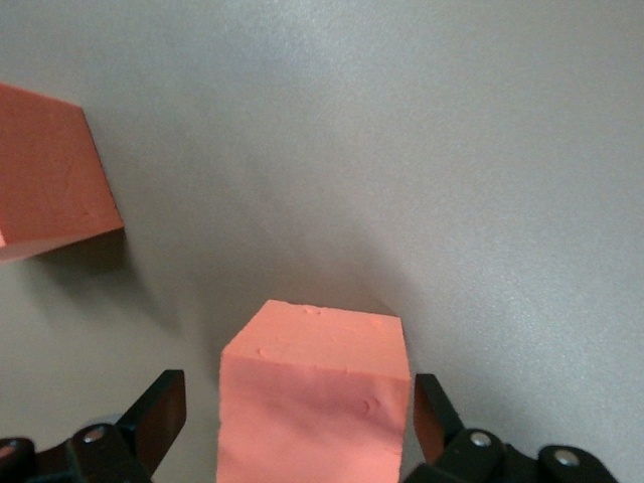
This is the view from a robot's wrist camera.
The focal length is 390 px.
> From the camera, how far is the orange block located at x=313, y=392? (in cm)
roughly 12.4 centimetres
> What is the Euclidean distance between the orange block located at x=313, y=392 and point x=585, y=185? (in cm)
roughly 13.8 centimetres
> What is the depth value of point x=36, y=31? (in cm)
roughly 17.5 centimetres
